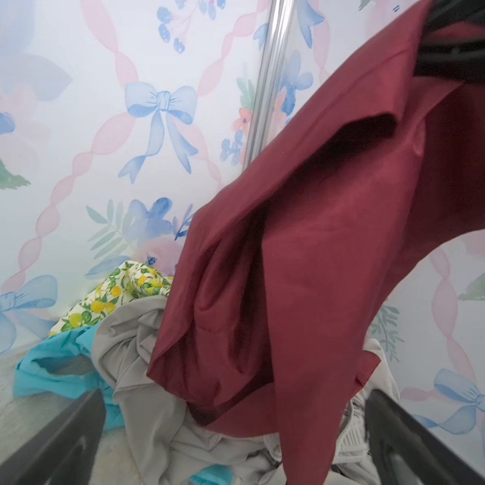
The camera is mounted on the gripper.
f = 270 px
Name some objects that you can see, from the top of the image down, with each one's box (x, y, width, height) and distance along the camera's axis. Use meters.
1. lemon print cloth: [49, 261, 123, 75], 0.529 m
2. gray cloth: [91, 296, 174, 189], 0.344 m
3. turquoise cloth: [13, 325, 220, 160], 0.357 m

